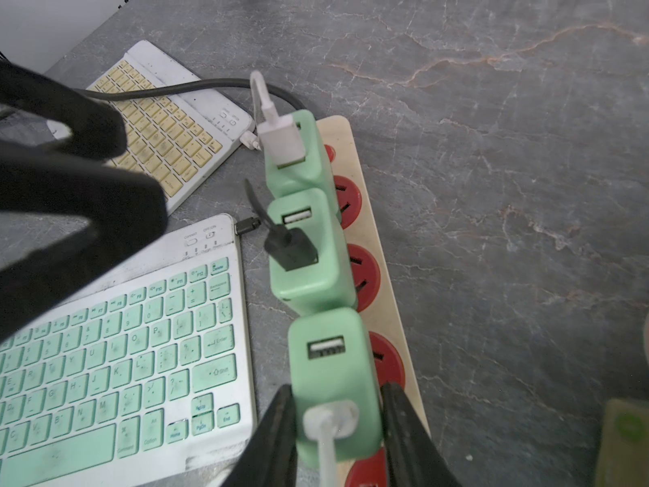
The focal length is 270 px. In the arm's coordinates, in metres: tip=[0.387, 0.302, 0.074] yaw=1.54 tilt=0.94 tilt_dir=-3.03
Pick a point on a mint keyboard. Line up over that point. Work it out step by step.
Mint keyboard: pixel (112, 382)
Going straight down, the gripper lands at: (340, 397)
Error right in the image ≈ -0.164 m
Error up in the image ≈ 0.003 m
Image right, in the arm's axes = (cos(yaw), sin(yaw)) = (cos(1.54), sin(1.54)) = (0.031, 1.000)
Image up, in the arm's axes = (-sin(yaw), cos(yaw)) = (-1.000, 0.031)
Move = error right · image right + error up · image up = -0.164 · (0.031, 1.000) + 0.003 · (-1.000, 0.031) = (-0.008, -0.164) m
New position = tip + move = (0.387, 0.302) + (-0.008, -0.164) = (0.379, 0.138) m
Distance to move = √((-0.008)² + (-0.164)²) = 0.164 m
Lined up already (within 0.02 m)? 0.164 ≥ 0.02, so no
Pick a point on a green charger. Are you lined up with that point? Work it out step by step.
Green charger: pixel (332, 357)
Going straight down, the gripper lands at: (340, 397)
Error right in the image ≈ 0.000 m
Error up in the image ≈ 0.011 m
Image right, in the arm's axes = (cos(yaw), sin(yaw)) = (cos(1.54), sin(1.54)) = (0.031, 1.000)
Image up, in the arm's axes = (-sin(yaw), cos(yaw)) = (-1.000, 0.031)
Move = error right · image right + error up · image up = 0.000 · (0.031, 1.000) + 0.011 · (-1.000, 0.031) = (-0.011, 0.000) m
New position = tip + move = (0.387, 0.302) + (-0.011, 0.000) = (0.376, 0.302) m
Distance to move = √((-0.011)² + 0.000²) = 0.011 m
Lined up (within 0.02 m)? 0.011 < 0.02, so yes
